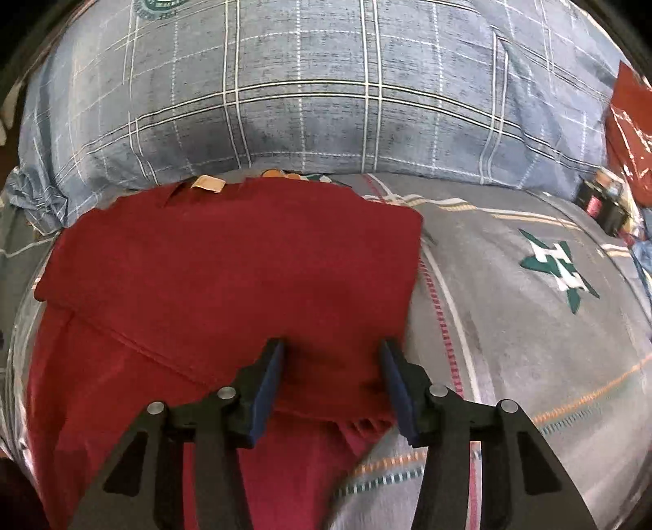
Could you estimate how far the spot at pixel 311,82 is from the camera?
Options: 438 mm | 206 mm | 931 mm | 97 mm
206 mm

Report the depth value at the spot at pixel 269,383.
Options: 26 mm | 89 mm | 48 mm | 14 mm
89 mm

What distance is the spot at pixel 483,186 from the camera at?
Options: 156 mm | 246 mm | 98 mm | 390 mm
246 mm

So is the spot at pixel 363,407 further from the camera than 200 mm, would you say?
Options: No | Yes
No

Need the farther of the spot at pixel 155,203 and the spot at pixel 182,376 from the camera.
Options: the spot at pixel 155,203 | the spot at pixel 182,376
the spot at pixel 155,203

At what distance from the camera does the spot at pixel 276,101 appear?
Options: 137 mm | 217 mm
217 mm

